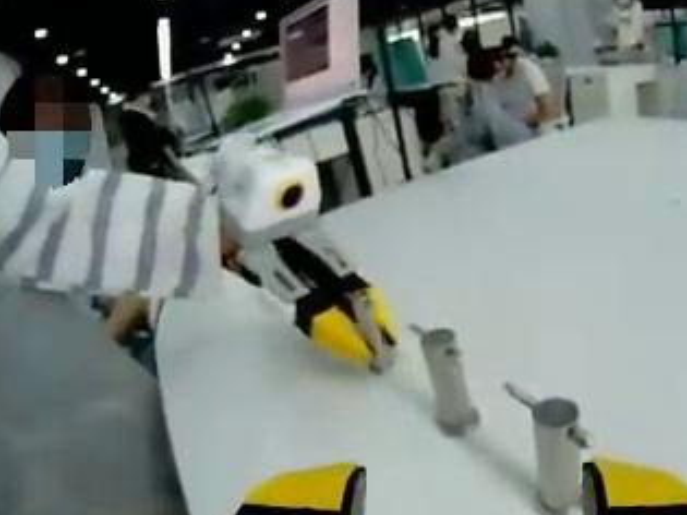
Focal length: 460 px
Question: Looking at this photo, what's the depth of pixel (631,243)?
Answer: about 0.398 m

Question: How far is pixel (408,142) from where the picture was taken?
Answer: about 2.352 m

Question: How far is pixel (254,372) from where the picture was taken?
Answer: about 0.385 m

